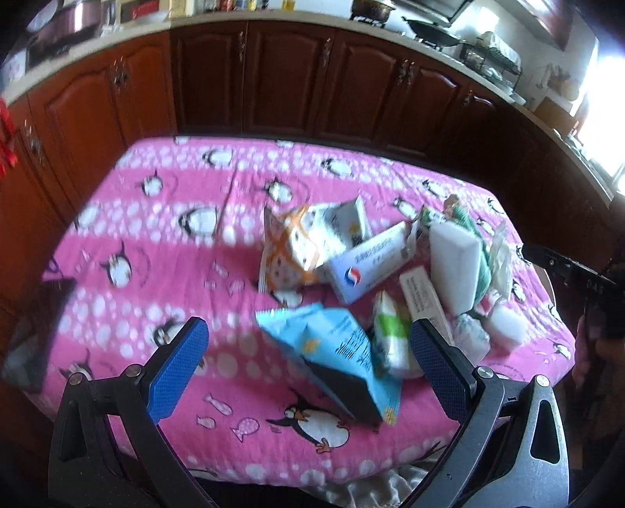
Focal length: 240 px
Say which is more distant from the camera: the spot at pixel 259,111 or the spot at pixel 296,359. the spot at pixel 259,111
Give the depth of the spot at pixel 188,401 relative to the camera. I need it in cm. 13.7 cm
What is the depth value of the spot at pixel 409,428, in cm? 13.7 cm
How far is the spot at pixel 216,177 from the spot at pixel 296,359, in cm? 27.5 cm
